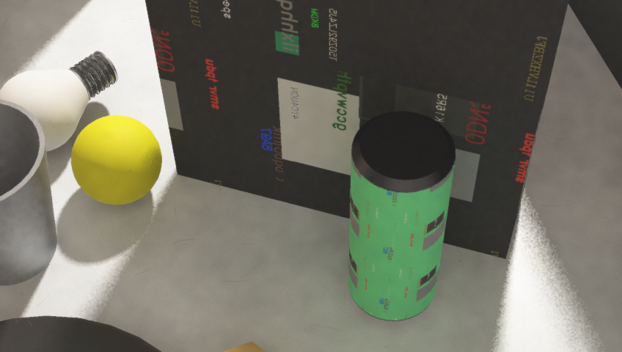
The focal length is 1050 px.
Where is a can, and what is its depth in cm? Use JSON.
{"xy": [398, 213], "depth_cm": 53.2}
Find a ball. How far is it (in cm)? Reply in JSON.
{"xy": [116, 160], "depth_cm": 63.6}
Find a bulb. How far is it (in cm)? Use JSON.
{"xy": [60, 94], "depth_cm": 67.6}
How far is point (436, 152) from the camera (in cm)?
52.7
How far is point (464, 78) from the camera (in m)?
0.538
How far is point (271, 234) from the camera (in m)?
0.662
